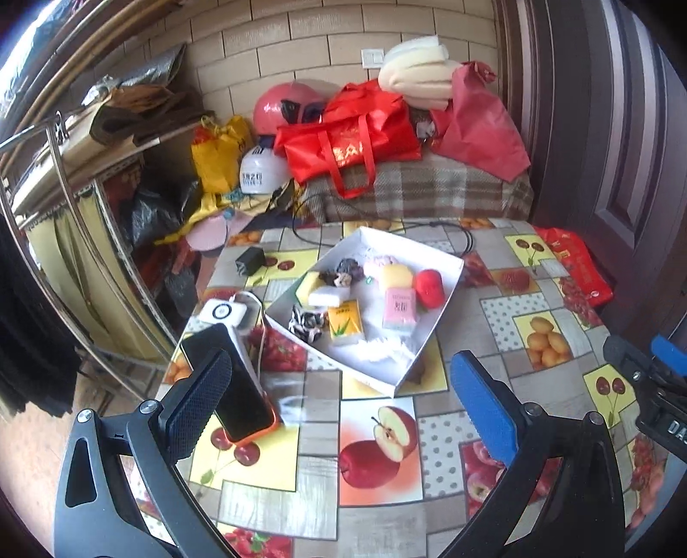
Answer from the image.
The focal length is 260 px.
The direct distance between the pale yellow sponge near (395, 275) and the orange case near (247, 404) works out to 31 centimeters.
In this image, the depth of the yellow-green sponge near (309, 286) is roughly 46 centimeters.
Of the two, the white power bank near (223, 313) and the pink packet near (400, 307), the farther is the white power bank.
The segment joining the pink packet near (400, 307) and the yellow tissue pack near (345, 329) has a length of 9 centimeters.
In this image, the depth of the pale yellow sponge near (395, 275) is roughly 46 centimeters.
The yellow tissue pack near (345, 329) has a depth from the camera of 40 centimeters.
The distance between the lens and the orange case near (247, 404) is 31 centimeters.
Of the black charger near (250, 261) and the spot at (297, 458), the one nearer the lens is the spot at (297, 458).
